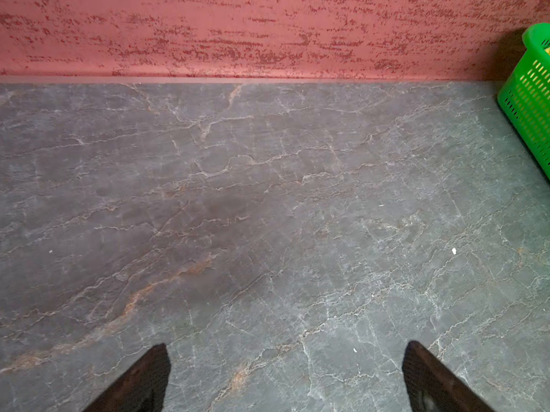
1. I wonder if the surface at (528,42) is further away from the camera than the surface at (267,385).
Yes
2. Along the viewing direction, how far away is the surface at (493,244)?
Close to 31 cm.
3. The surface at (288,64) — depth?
Maybe 41 cm.
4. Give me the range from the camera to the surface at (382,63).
43 cm, roughly.
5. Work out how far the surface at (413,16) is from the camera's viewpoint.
Its depth is about 37 cm.
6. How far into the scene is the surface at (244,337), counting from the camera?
Its depth is about 23 cm.
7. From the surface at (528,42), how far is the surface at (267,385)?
Looks like 55 cm.
